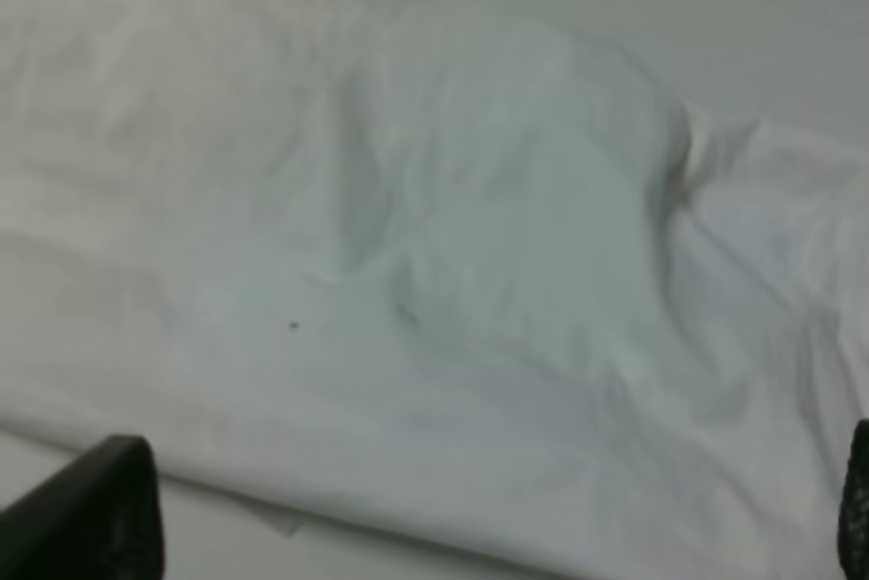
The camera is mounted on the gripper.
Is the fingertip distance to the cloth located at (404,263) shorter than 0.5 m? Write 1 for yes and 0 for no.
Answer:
1
